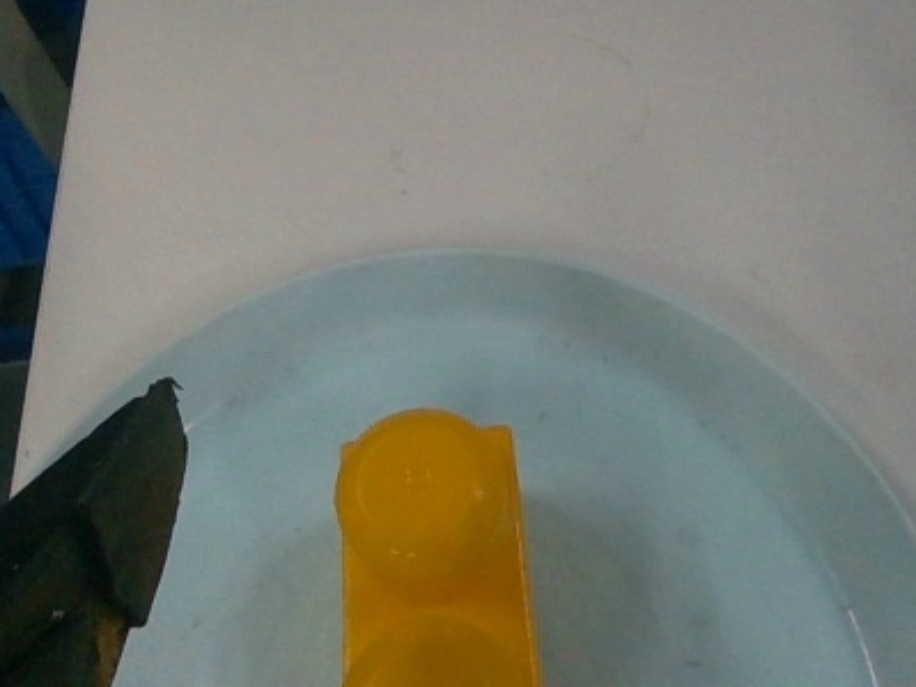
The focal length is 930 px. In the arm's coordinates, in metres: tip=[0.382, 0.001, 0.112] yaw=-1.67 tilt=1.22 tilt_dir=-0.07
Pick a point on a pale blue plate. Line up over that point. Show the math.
Pale blue plate: pixel (733, 573)
Going straight down, the gripper lands at: (569, 664)
Offset right in the picture ≈ 0.034 m
Offset up in the picture ≈ 0.014 m
Picture right, in the arm's axes = (cos(yaw), sin(yaw)) = (cos(-1.67), sin(-1.67)) = (-0.099, -0.995)
Picture up, in the arm's axes = (-sin(yaw), cos(yaw)) = (0.995, -0.099)
Move = offset right × picture right + offset up × picture up = 0.034 × (-0.099, -0.995) + 0.014 × (0.995, -0.099) = (0.011, -0.035) m
New position = tip + move = (0.382, 0.001) + (0.011, -0.035) = (0.393, -0.034) m
Distance to move = √(0.011² + (-0.035)²) = 0.037 m
Lined up already (within 0.02 m)? 0.037 ≥ 0.02, so no
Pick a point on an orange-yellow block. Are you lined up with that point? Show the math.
Orange-yellow block: pixel (437, 593)
Going straight down, the gripper lands at: (569, 664)
Offset right in the picture ≈ -0.019 m
Offset up in the picture ≈ -0.002 m
Picture right, in the arm's axes = (cos(yaw), sin(yaw)) = (cos(-1.67), sin(-1.67)) = (-0.099, -0.995)
Picture up, in the arm's axes = (-sin(yaw), cos(yaw)) = (0.995, -0.099)
Move = offset right × picture right + offset up × picture up = -0.019 × (-0.099, -0.995) + (-0.002) × (0.995, -0.099) = (0.000, 0.019) m
New position = tip + move = (0.382, 0.001) + (0.000, 0.019) = (0.382, 0.020) m
Distance to move = √(0.000² + 0.019²) = 0.019 m
Lined up (within 0.02 m)? 0.019 < 0.02, so yes
